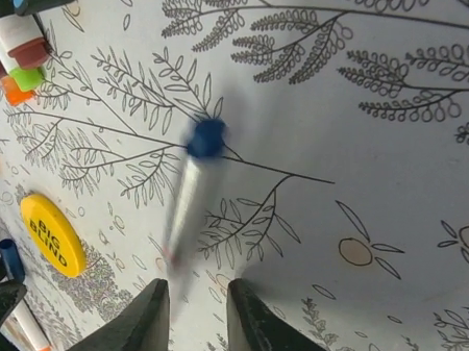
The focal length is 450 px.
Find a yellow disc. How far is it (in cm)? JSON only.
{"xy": [50, 229], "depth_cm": 23.2}
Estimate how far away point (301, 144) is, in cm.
10.2
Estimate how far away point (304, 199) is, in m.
0.11
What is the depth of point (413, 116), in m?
0.08
